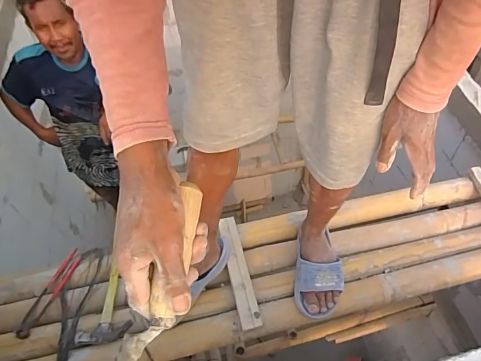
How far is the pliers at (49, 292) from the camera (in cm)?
92.0
